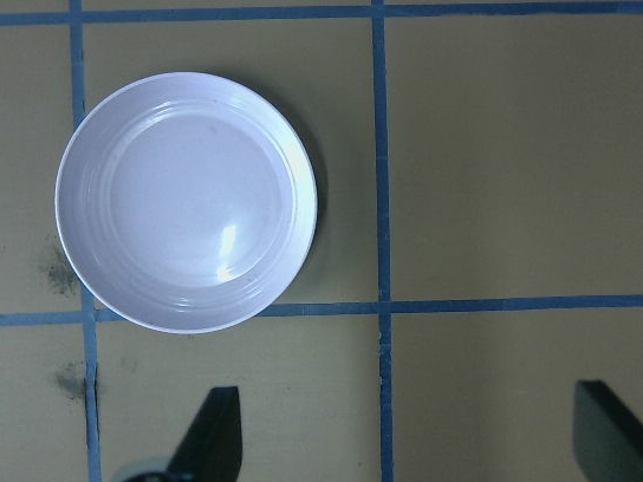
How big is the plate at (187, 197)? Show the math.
Actual size ≈ 19.8 cm
Edges: (185, 72), (185, 332)
Size in pixels = 332 − 72 = 260 px
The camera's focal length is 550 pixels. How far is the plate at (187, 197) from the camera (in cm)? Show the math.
Distance = focal length × actual size ÷ size in pixels = 550 × 19.8 ÷ 260 = 41.9 cm
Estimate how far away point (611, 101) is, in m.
0.442
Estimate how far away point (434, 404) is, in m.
0.450
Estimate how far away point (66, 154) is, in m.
0.412
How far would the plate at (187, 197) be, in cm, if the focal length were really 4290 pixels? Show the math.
Distance = focal length × actual size ÷ size in pixels = 4290 × 19.8 ÷ 260 = 326.7 cm
